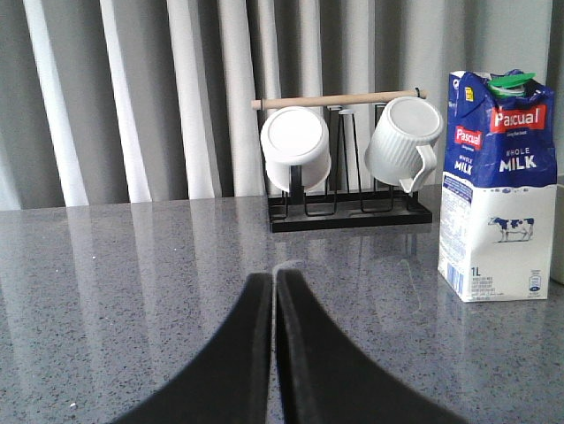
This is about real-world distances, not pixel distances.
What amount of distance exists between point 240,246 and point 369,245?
161 millimetres

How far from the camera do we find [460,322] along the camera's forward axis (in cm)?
36.8

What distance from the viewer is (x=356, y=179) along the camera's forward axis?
0.776m

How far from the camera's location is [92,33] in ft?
2.392

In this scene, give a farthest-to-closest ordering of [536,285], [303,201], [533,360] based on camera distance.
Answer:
[303,201] → [536,285] → [533,360]

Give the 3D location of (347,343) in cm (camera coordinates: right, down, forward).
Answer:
(1.2, 2.3, 7.9)

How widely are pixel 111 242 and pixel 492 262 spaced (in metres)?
0.477

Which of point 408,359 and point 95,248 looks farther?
point 95,248

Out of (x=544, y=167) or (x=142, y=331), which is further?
(x=142, y=331)

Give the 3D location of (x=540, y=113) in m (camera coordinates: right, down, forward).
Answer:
(0.209, -0.079, 0.350)

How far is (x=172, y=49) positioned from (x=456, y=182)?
524 mm

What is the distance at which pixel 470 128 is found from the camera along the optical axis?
38.0 cm

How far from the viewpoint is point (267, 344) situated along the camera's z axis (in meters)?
0.085

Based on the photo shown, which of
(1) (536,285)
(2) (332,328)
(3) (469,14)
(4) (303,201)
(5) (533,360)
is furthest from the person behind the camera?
(3) (469,14)

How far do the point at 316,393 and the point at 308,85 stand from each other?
695 mm

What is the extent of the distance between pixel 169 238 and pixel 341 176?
333 millimetres

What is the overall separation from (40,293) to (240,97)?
0.416 metres

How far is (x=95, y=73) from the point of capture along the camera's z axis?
0.747 meters

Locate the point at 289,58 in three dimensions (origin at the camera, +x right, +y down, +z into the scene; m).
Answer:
(0.013, -0.258, 0.723)

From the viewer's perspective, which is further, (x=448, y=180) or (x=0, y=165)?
(x=0, y=165)

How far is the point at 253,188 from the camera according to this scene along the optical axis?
2.570 feet

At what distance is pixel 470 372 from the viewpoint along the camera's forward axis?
0.312 m

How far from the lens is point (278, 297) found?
0.102 metres
